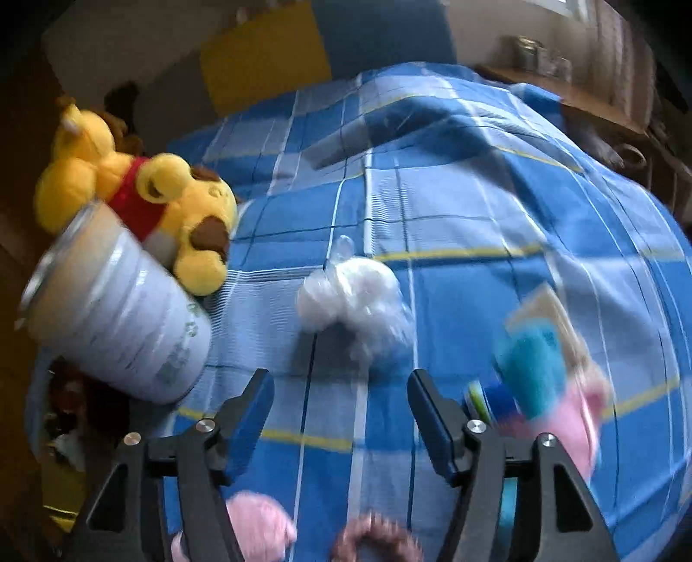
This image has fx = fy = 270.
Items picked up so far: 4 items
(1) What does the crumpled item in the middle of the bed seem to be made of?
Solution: It seems to be made of thin, translucent white plastic.
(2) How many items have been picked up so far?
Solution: 4 items
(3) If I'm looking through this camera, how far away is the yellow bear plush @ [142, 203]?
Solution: 18.1cm.
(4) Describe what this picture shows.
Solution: A two-fingered gripper reaches over a bed with a blue checked cover, where a yellow bear plush, a ribbed cylindrical container, a crumpled plastic bag and some pink and teal items are lying.
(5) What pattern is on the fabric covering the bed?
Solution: It has a plaid pattern of crossing stripes and lines.
